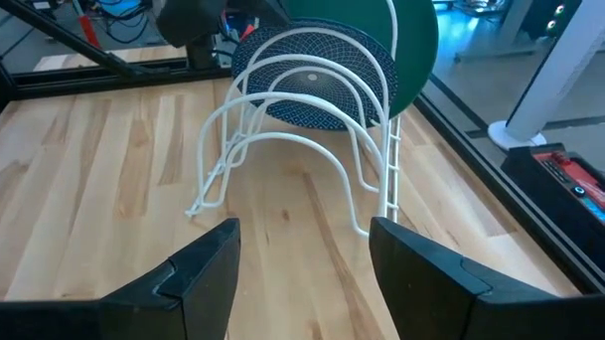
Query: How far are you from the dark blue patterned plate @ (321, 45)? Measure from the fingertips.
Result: 12.1 in away.
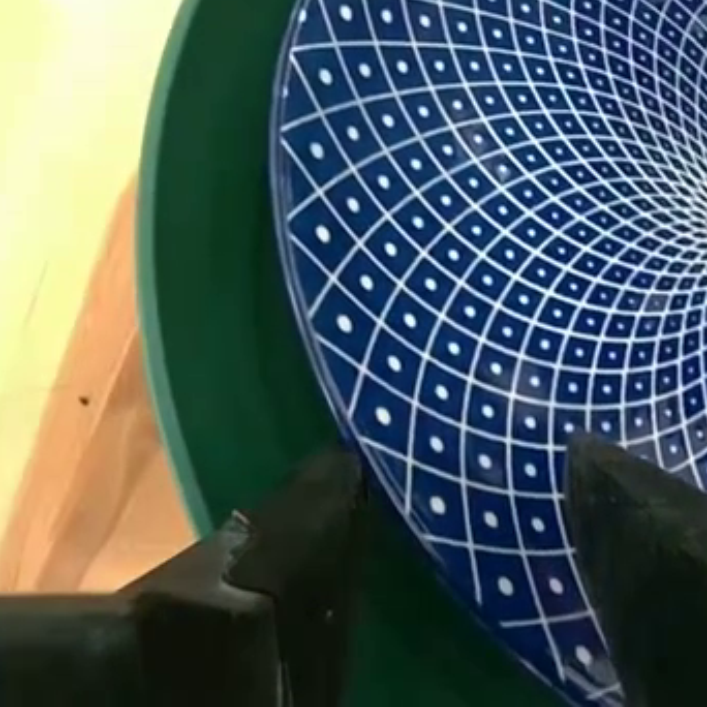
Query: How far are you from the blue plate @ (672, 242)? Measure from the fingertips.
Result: 3.0 in away.
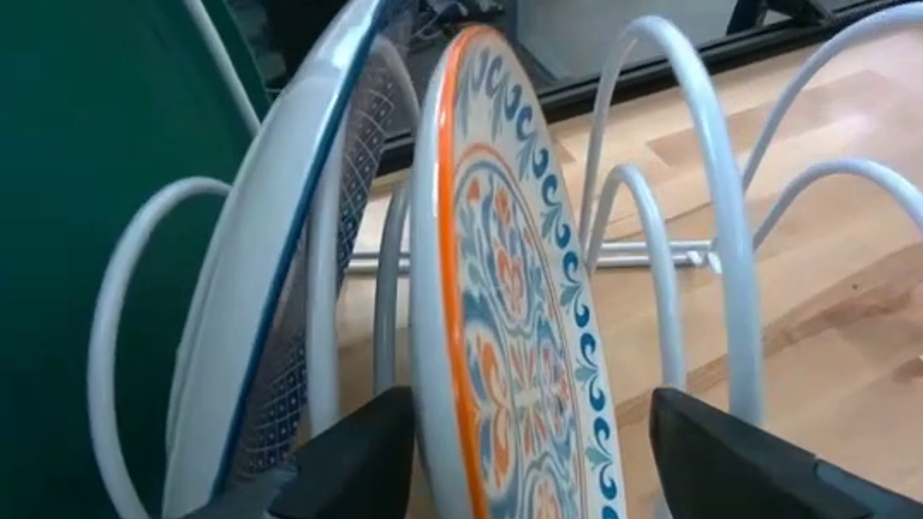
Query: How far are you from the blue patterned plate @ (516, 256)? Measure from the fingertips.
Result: 2.5 in away.
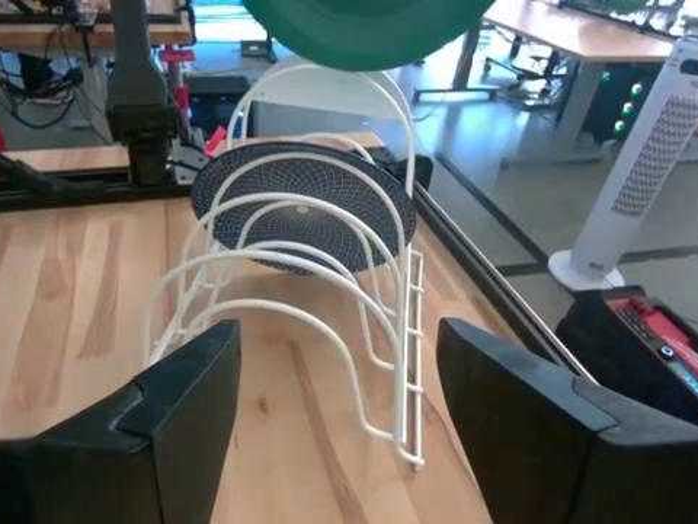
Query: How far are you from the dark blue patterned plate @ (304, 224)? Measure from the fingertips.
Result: 13.6 in away.
